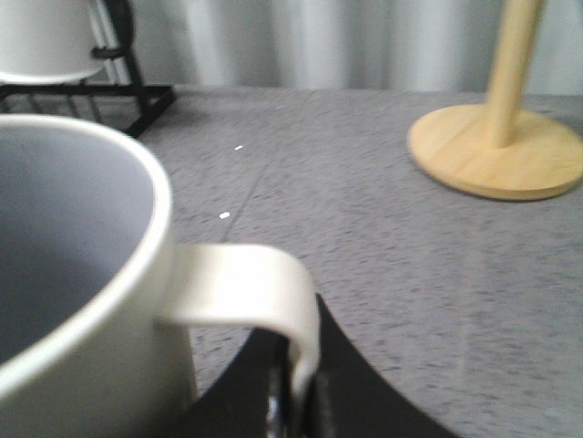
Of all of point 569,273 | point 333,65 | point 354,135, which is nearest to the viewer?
point 569,273

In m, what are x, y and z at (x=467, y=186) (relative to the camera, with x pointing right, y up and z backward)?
(0.123, 0.015, -0.309)

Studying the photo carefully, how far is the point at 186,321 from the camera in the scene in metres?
0.073

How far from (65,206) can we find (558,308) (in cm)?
23.3

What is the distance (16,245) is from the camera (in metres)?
0.108

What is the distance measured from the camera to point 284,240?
0.953 ft

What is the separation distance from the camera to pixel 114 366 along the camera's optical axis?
6.5 cm

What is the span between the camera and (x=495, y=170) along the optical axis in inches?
12.41

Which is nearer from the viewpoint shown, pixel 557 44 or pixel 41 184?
pixel 41 184

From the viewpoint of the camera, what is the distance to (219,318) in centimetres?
7.3

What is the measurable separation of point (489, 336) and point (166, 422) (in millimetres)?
180

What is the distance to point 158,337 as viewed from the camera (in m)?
0.075

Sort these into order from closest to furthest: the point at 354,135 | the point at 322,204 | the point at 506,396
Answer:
1. the point at 506,396
2. the point at 322,204
3. the point at 354,135

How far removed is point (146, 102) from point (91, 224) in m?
0.373

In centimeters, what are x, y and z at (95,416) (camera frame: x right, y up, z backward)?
(-2.8, -3.0, -6.5)

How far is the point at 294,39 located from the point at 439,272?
33.2cm

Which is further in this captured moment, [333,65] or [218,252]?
[333,65]

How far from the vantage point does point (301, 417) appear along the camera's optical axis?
0.285 feet

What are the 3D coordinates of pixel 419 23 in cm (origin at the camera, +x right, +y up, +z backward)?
(13.0, 18.3, -44.8)

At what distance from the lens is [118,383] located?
6.8 cm

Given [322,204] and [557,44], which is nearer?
[322,204]

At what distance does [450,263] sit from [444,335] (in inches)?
2.08

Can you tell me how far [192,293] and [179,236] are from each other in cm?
23.3
